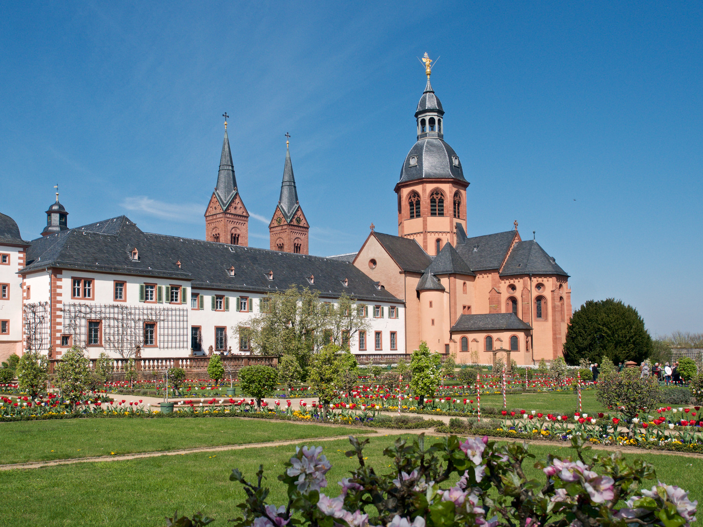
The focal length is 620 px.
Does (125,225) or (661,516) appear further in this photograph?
(125,225)

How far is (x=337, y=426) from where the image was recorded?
55.0ft

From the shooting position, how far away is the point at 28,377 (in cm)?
2055

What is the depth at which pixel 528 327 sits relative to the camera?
61000mm

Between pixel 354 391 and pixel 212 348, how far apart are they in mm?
23462

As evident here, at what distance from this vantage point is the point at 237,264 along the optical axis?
54.2 metres

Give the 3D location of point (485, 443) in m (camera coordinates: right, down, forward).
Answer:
(0.61, 0.82, 2.82)

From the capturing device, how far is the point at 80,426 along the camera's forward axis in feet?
53.7

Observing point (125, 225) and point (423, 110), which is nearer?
point (125, 225)

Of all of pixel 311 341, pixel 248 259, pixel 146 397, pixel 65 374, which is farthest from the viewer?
pixel 248 259

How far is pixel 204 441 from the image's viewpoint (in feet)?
44.5

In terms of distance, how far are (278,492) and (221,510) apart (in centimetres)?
112

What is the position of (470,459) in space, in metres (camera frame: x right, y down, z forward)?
(0.52, 0.85, 2.68)

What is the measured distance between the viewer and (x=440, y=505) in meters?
2.27

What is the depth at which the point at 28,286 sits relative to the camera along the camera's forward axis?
41906 millimetres

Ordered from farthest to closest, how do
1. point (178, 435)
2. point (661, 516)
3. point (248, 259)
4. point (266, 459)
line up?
point (248, 259) > point (178, 435) > point (266, 459) > point (661, 516)

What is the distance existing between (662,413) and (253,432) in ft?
40.3

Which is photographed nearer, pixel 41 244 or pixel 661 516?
pixel 661 516

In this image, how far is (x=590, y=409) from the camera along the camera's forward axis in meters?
21.5

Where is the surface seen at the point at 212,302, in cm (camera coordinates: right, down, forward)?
(-1106, 309, 4919)

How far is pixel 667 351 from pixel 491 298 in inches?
702

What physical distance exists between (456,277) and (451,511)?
64078 mm

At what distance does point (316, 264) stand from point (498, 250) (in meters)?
20.3
